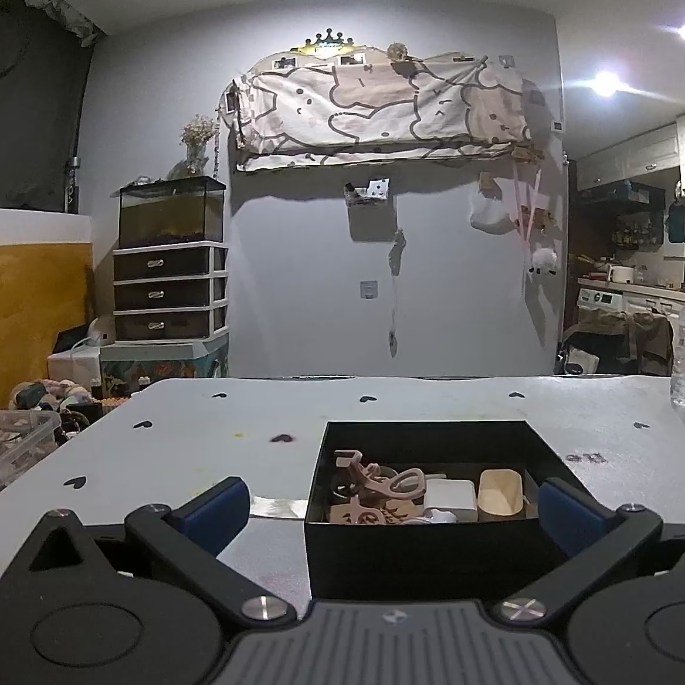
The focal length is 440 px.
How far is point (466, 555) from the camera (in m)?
0.259
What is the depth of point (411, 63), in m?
1.183
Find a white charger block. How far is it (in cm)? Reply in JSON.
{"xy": [454, 495], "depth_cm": 36.1}
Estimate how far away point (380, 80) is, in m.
1.194
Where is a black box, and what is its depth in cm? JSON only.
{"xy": [441, 561], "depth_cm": 25.9}
